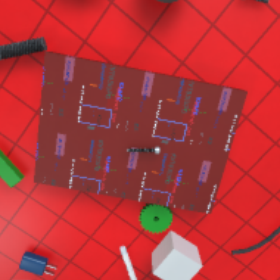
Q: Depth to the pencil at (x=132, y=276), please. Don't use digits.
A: Forty-eight centimetres.
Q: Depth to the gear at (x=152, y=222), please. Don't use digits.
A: Forty-five centimetres.
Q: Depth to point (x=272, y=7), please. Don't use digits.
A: Forty centimetres.
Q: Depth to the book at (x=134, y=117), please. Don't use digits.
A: Forty centimetres.
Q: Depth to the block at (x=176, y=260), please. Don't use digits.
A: Forty-two centimetres.
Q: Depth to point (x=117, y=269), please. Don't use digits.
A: Forty-eight centimetres.
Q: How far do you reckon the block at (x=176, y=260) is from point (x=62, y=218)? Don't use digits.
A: Seventeen centimetres.
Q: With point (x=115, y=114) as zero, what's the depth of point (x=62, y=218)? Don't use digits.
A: Six centimetres.
